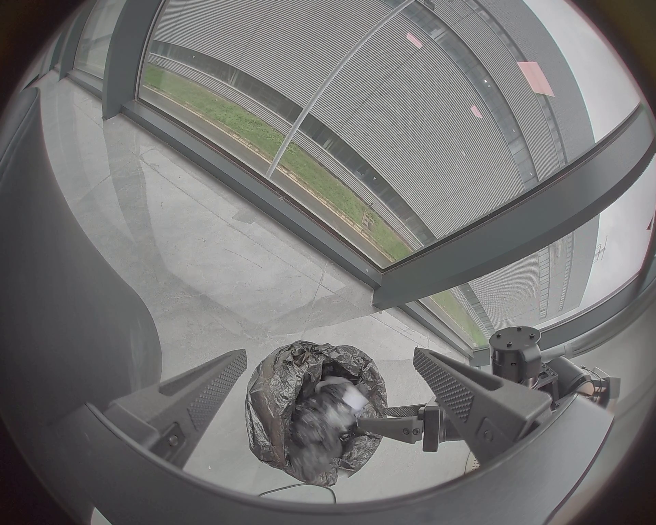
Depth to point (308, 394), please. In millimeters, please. 253
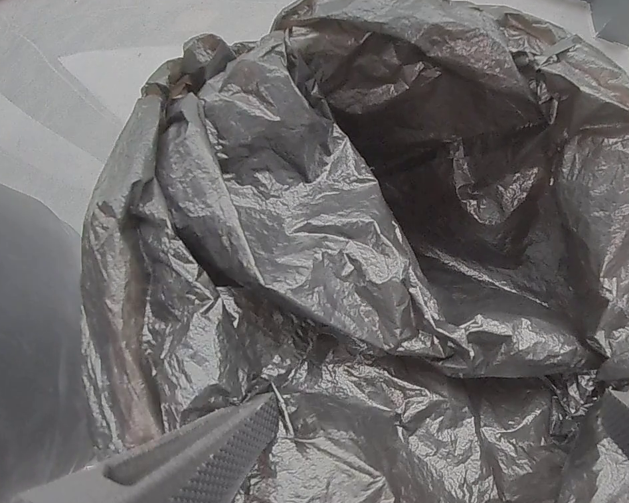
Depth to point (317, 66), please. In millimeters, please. 121
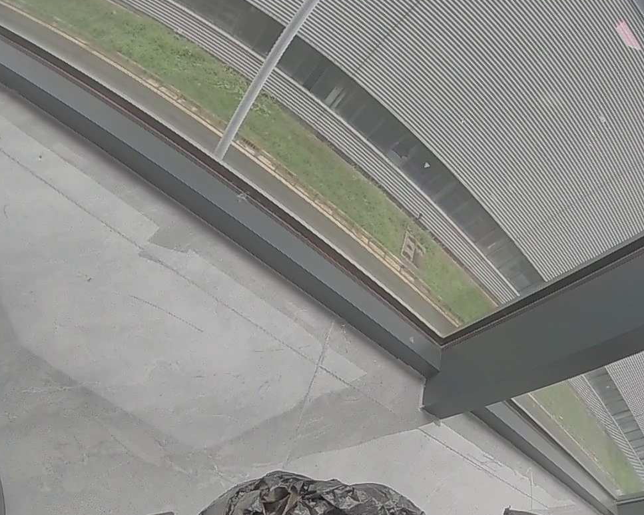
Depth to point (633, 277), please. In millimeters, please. 432
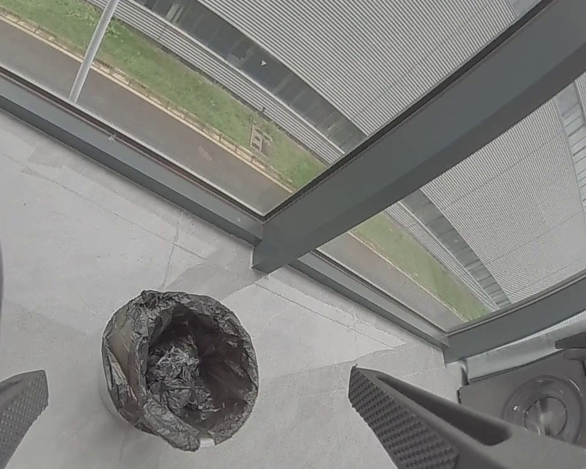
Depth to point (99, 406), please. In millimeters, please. 472
